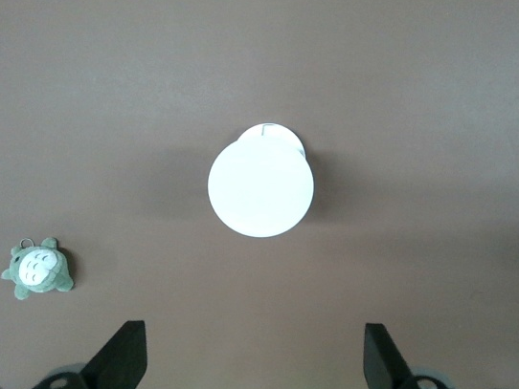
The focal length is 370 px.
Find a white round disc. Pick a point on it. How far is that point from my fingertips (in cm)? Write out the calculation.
Where the fingertips would meet: at (255, 344), depth ≈ 16.4 cm
White round disc: at (259, 181), depth ≈ 40.8 cm
Forward = object depth - fingertip depth = 40.8 - 16.4 = 24.4 cm
Right of the fingertips ≈ -1.0 cm
Down from the fingertips ≈ -8.8 cm
Total distance = sqrt(forward^2 + right^2 + down^2) = sqrt(24.4^2 + (-1.0)^2 + (-8.8)^2) = 26.0 cm
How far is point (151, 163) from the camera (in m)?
0.627
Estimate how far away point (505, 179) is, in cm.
61.8
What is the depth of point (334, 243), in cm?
64.6
